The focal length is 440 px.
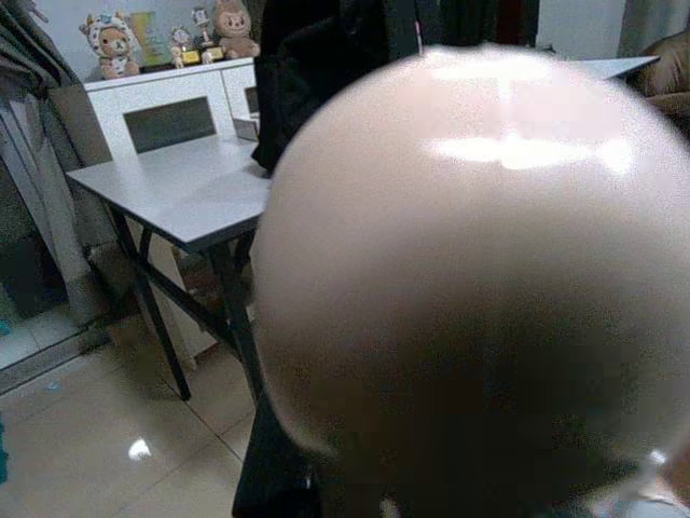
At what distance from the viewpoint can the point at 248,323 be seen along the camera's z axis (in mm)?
654

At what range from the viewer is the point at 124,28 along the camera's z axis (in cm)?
117.5

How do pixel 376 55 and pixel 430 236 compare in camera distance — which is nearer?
pixel 430 236

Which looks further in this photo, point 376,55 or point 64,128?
point 64,128

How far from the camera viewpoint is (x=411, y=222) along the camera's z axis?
0.066 metres

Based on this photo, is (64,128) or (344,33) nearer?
(344,33)

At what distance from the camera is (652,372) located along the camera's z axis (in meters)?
0.070

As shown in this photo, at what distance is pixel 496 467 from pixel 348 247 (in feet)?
0.147

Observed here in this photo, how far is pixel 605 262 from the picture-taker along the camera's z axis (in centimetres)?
6.4

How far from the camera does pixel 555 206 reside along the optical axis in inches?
2.52

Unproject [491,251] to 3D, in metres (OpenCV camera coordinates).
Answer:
(0.021, -0.001, 0.064)

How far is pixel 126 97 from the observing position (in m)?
1.006

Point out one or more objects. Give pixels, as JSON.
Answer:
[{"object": "grey table", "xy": [183, 195]}, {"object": "black backpack", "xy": [325, 66]}]

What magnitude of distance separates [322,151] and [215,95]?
118.1cm

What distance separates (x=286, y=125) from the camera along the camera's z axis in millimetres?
602

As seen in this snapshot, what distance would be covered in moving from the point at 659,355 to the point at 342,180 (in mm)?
59

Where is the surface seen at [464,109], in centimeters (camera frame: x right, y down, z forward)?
(1.9, -2.4, 7.0)

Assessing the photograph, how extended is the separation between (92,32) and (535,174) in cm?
137.9
